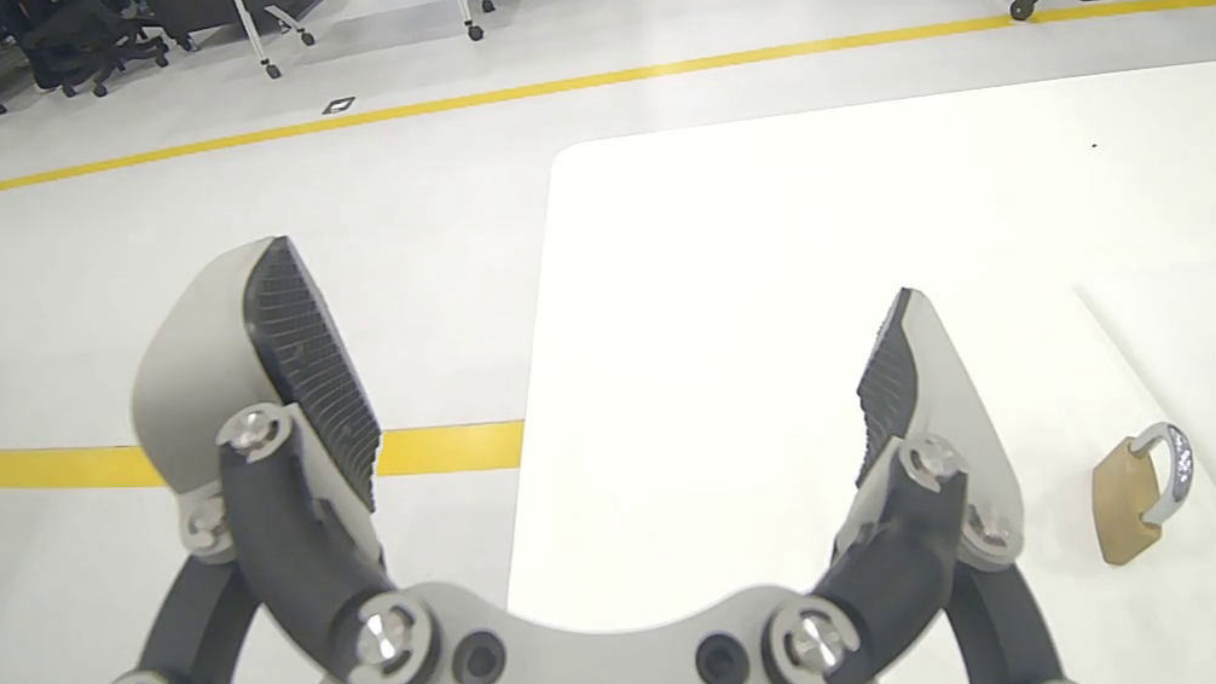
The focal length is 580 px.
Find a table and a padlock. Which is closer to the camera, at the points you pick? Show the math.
Table: at (764, 231), depth ≈ 41.2 cm
Padlock: at (1141, 500), depth ≈ 22.3 cm
Depths: 22.3 < 41.2
Closer: padlock
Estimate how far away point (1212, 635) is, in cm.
20.8
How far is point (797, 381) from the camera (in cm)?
32.4
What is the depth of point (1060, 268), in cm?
34.4
